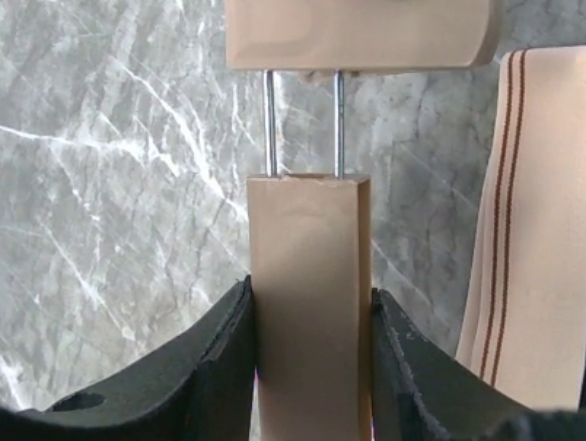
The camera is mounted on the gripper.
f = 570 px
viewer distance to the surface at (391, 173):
20.2 cm
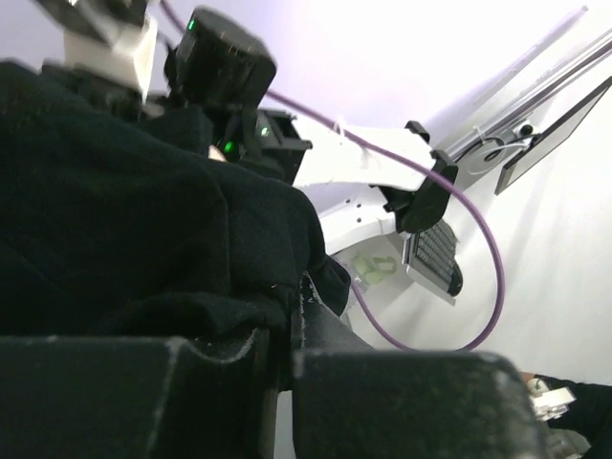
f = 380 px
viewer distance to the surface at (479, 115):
74.6 cm
